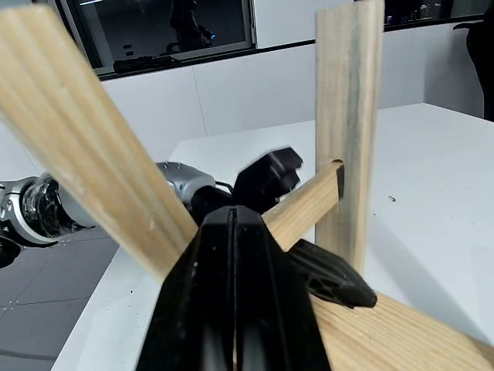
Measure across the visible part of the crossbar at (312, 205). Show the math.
Physical size ~ 2.4 cm
Opposite edges: (298, 188), (322, 217)
Apparent size = sqrt((322 - 298)**2 + (217 - 188)**2) = 38 px
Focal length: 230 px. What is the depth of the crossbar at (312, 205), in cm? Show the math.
Distance from the camera = focal length * physical size / apparent size = 230 * 2.4 / 38 = 14.5 cm
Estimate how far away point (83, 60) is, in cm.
9.0
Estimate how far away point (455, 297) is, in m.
0.210
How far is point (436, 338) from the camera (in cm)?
17.7
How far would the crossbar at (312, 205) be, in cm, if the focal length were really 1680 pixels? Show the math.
Distance from the camera = focal length * physical size / apparent size = 1680 * 2.4 / 38 = 106.1 cm
